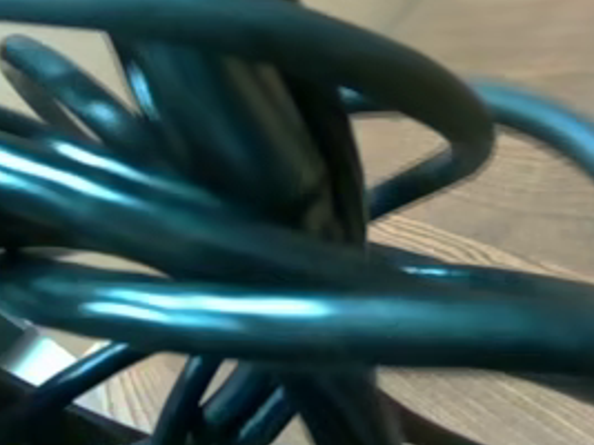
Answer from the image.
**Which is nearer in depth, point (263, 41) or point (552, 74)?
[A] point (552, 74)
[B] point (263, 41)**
[B] point (263, 41)

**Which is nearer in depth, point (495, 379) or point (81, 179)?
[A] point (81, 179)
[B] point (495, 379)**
[A] point (81, 179)

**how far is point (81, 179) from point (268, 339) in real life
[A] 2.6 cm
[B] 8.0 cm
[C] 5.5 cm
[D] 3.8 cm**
[A] 2.6 cm

